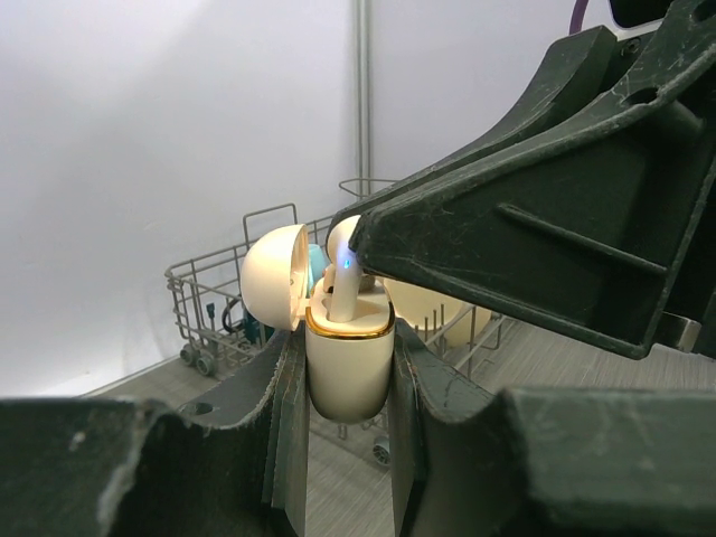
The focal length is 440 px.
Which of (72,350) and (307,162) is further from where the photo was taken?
(307,162)

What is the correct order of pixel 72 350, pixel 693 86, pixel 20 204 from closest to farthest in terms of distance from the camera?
1. pixel 693 86
2. pixel 20 204
3. pixel 72 350

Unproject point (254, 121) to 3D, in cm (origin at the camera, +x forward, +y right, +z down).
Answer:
(78.6, -18.8, -26.9)

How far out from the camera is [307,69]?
2.809 ft

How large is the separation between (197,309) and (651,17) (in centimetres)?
64.0

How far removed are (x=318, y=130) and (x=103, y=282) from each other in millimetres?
503

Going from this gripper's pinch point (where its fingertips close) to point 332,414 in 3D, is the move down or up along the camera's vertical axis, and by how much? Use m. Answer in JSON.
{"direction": "down", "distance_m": 0.018}

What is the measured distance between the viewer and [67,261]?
0.60 m

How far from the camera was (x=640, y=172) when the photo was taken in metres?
0.12

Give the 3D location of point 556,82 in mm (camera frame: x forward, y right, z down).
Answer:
(144, 65, -63)

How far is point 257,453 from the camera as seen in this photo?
2.36 inches

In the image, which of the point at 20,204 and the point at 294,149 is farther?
the point at 294,149

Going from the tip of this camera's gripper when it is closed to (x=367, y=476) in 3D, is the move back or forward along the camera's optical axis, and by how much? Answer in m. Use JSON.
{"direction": "forward", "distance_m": 0.333}

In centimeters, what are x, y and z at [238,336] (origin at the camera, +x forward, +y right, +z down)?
(70.6, -19.3, 10.5)

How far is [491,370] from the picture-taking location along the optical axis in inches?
26.41

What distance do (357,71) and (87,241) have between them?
0.65 m

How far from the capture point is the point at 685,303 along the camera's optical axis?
12.2 centimetres

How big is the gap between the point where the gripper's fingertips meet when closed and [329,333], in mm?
47

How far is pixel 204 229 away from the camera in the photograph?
754 mm

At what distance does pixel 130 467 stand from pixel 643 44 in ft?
0.59

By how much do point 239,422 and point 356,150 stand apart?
1.00 meters

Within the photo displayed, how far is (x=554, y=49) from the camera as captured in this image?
0.519ft

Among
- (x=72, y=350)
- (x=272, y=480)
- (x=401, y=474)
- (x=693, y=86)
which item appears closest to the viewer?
(x=272, y=480)

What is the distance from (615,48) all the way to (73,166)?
643mm

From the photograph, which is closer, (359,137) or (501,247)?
(501,247)

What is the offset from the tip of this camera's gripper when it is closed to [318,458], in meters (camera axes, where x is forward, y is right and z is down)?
(0.361, -0.044, 0.200)

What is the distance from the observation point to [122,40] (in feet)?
1.96
